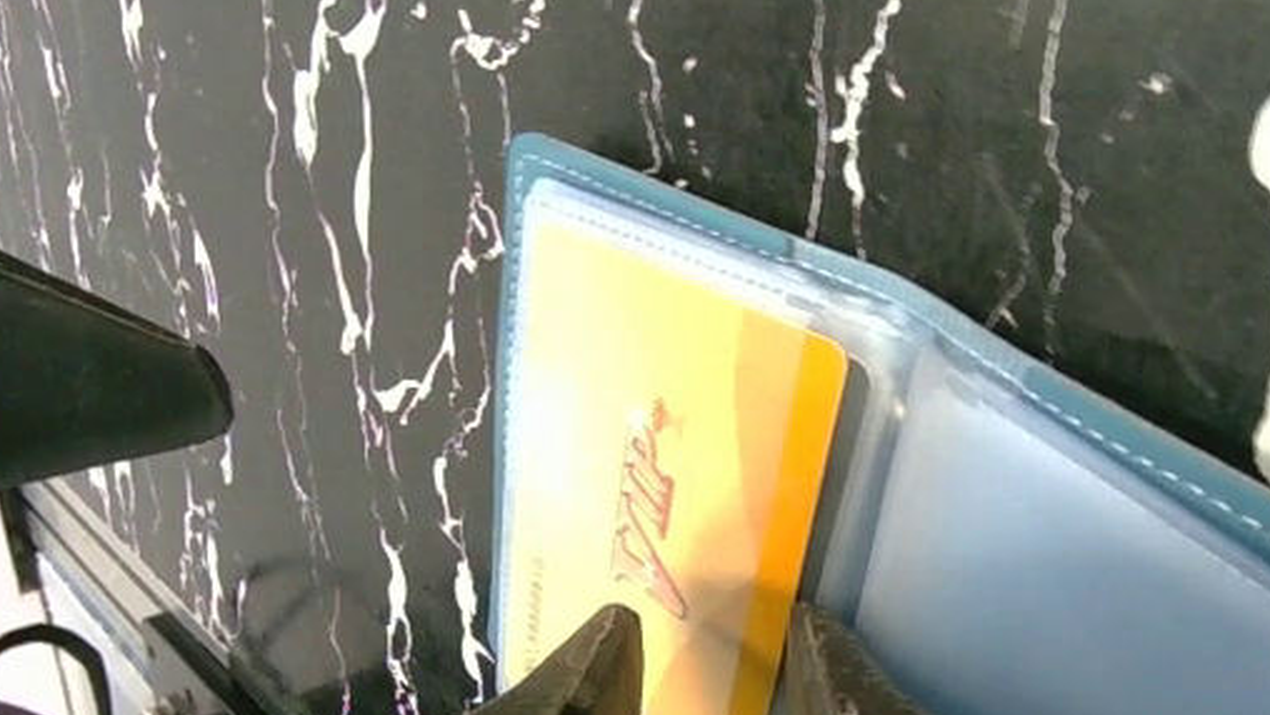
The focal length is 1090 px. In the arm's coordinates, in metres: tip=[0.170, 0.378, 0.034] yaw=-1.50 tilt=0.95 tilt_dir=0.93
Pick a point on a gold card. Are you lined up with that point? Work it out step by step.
Gold card: pixel (678, 391)
Going straight down, the gripper lands at: (745, 614)
Gap right in the image ≈ -0.011 m
Gap up in the image ≈ 0.031 m
Image right, in the arm's axes = (cos(yaw), sin(yaw)) = (cos(-1.50), sin(-1.50)) = (0.071, -0.997)
Image up, in the arm's axes = (-sin(yaw), cos(yaw)) = (0.997, 0.071)
Move = gap right * image right + gap up * image up = -0.011 * (0.071, -0.997) + 0.031 * (0.997, 0.071) = (0.030, 0.013) m
Target = tip + move = (0.170, 0.378) + (0.030, 0.013) = (0.200, 0.391) m
Distance to move = sqrt(0.030^2 + 0.013^2) = 0.033 m
Lined up (within 0.02 m)? 0.033 >= 0.02, so no
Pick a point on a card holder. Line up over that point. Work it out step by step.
Card holder: pixel (1103, 603)
Going straight down, the gripper lands at: (745, 614)
Gap right in the image ≈ 0.051 m
Gap up in the image ≈ 0.015 m
Image right, in the arm's axes = (cos(yaw), sin(yaw)) = (cos(-1.50), sin(-1.50)) = (0.071, -0.997)
Image up, in the arm's axes = (-sin(yaw), cos(yaw)) = (0.997, 0.071)
Move = gap right * image right + gap up * image up = 0.051 * (0.071, -0.997) + 0.015 * (0.997, 0.071) = (0.019, -0.050) m
Target = tip + move = (0.170, 0.378) + (0.019, -0.050) = (0.189, 0.328) m
Distance to move = sqrt(0.019^2 + (-0.050)^2) = 0.053 m
Lined up already (within 0.02 m)? 0.053 >= 0.02, so no
